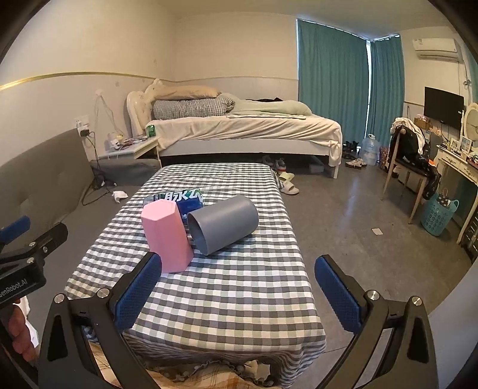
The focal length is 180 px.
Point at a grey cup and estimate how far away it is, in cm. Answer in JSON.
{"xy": [216, 226], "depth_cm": 25.6}
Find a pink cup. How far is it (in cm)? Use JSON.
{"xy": [166, 237], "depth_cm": 22.0}
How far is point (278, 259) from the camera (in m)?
0.269
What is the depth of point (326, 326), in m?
0.563
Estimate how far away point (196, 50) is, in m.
2.338
